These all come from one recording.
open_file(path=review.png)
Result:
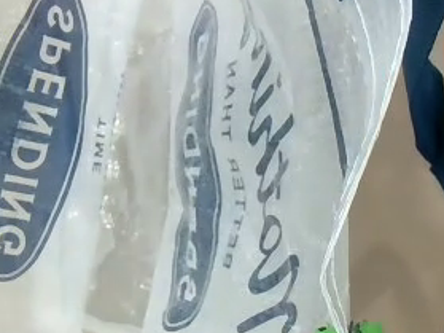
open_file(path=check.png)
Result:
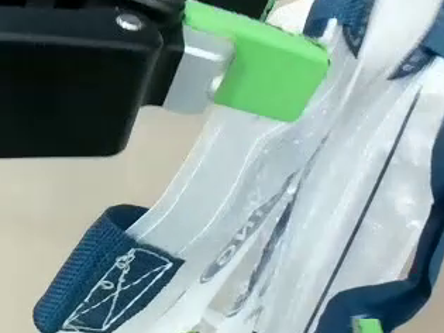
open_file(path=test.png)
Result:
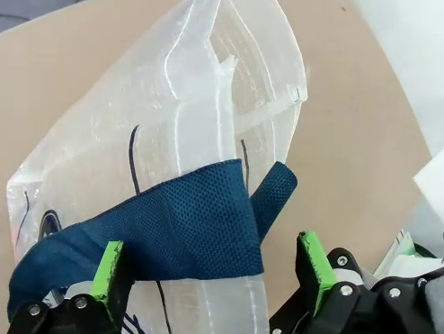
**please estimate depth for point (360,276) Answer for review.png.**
About 32.4 centimetres

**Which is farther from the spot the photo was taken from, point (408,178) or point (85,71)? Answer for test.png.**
Point (408,178)

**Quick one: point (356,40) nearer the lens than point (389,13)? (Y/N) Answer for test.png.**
Y

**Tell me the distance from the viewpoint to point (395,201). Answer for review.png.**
About 32.4 centimetres

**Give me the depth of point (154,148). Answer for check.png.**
About 43.7 centimetres

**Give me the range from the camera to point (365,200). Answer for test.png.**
About 54.6 centimetres

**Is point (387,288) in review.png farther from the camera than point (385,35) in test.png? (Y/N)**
N

